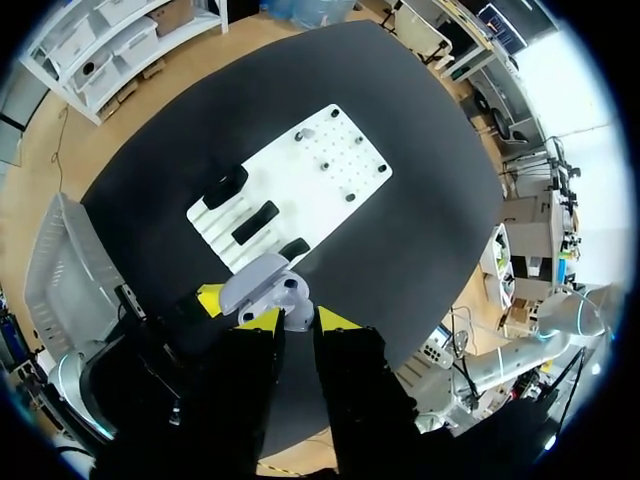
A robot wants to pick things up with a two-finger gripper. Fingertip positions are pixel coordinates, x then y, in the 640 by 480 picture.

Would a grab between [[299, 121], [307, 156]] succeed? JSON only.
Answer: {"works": true}

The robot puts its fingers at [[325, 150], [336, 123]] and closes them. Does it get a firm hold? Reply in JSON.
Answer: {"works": false, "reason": "misses"}

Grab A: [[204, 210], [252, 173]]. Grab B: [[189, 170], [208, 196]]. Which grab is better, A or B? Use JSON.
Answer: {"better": "A", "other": "finger_hits_object"}

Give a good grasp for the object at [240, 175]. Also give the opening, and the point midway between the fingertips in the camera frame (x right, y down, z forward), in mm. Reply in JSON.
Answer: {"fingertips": [[216, 177], [238, 204]], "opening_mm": 50, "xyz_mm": [-107, -57, 267]}

